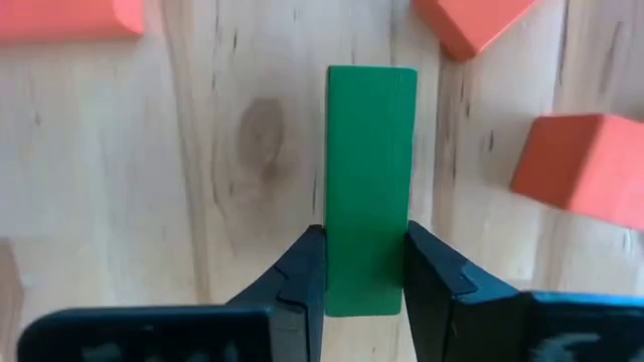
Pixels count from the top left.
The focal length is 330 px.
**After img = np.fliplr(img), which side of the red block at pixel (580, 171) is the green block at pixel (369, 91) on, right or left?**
right

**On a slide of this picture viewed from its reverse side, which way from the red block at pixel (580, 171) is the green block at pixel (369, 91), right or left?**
right

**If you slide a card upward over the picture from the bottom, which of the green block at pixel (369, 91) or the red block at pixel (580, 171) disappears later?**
the green block

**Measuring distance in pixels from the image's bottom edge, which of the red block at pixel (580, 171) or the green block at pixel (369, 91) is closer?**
the red block

